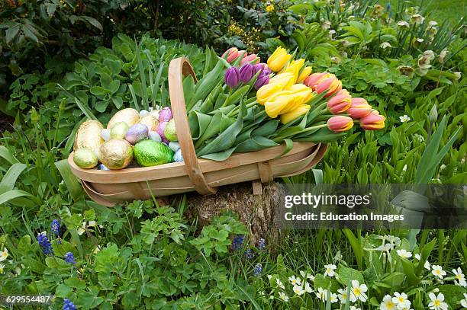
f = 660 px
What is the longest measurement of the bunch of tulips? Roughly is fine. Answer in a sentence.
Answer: The span of the bunch of tulips along its longest direction is 0.4 metres.
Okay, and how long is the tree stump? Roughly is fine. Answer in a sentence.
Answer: Physically, the tree stump is about 0.2 metres in length.
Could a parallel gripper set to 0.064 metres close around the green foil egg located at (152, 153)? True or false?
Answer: true
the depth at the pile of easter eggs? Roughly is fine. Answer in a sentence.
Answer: Relative to the camera, the pile of easter eggs sits at a depth of 1.3 metres.
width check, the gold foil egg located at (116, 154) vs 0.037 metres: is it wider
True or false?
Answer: true
